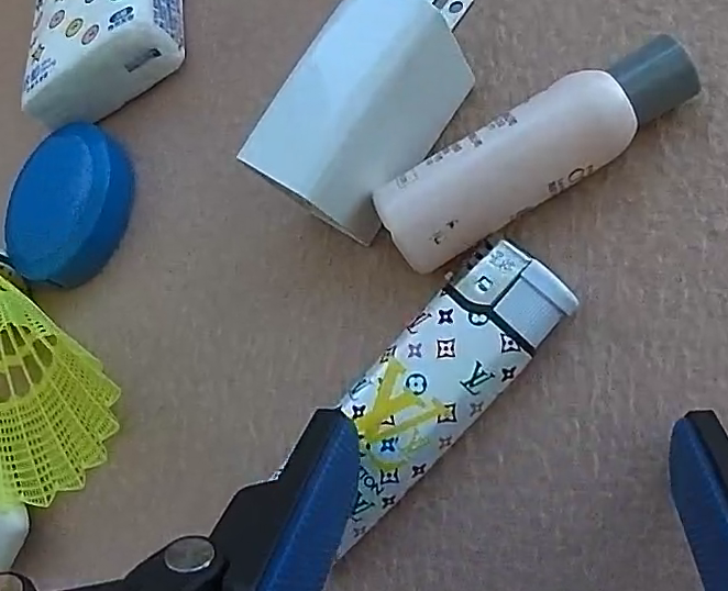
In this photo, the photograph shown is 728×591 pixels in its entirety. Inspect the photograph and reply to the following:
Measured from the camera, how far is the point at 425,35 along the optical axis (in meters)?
0.128

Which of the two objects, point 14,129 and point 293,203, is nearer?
point 293,203

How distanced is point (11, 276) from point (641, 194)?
0.588 ft

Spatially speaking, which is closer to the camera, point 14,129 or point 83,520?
point 83,520

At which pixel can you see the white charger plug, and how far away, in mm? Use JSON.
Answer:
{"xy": [359, 101], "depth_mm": 128}

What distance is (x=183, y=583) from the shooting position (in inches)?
3.09

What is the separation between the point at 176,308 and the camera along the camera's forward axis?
176mm

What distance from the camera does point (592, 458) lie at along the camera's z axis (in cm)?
12.6

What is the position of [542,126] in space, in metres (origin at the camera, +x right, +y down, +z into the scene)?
(0.034, -0.033, 0.126)

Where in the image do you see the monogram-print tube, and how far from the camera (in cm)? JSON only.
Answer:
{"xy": [454, 366], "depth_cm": 13.1}

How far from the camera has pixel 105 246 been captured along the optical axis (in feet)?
0.615

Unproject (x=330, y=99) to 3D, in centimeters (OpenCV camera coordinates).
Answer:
(-0.7, -3.8, 12.9)

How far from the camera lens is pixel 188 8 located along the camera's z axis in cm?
20.7

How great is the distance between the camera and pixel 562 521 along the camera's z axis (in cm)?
12.6

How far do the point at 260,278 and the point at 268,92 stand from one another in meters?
0.053

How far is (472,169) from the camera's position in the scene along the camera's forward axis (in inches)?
5.08

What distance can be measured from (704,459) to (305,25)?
15.3 centimetres

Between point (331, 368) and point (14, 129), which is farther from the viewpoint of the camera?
point (14, 129)

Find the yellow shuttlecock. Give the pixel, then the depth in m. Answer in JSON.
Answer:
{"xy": [1, 399], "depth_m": 0.185}

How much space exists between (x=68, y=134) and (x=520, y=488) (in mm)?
163
